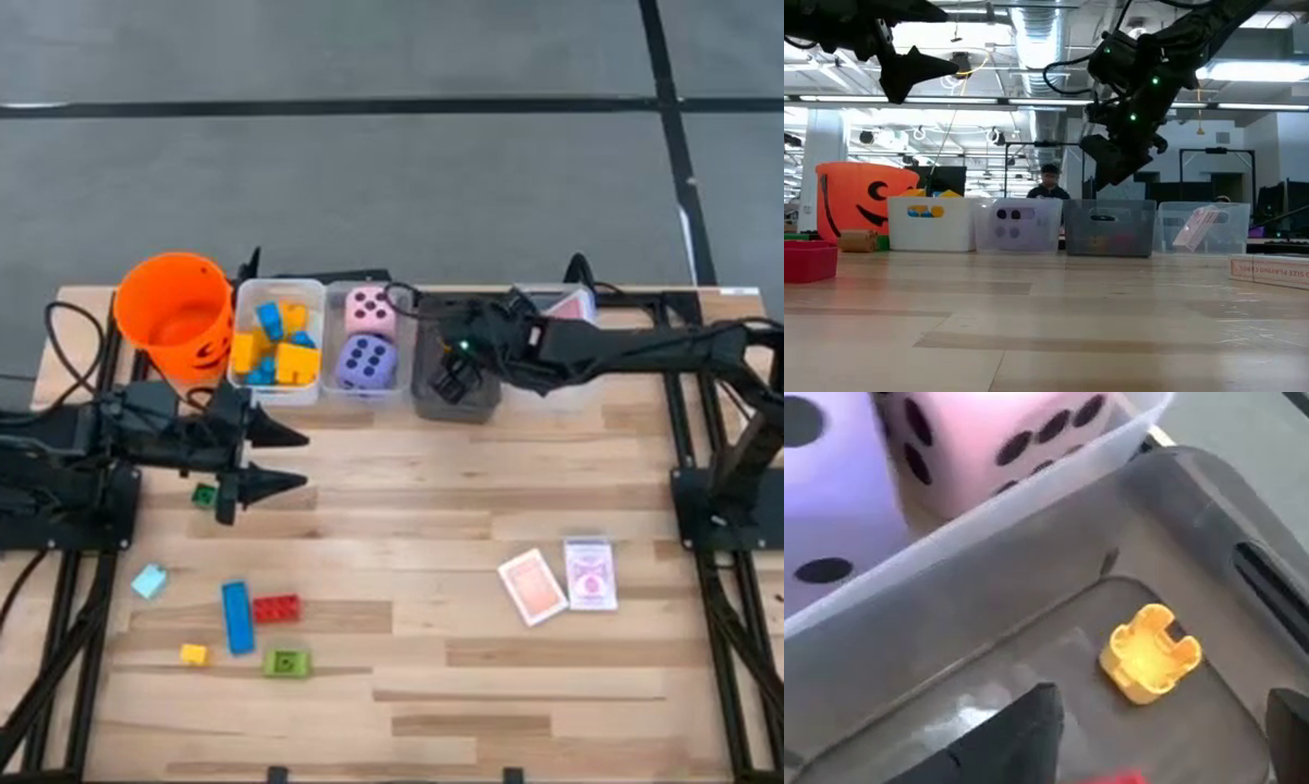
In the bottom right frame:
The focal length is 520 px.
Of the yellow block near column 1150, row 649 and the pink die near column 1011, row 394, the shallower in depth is the pink die.
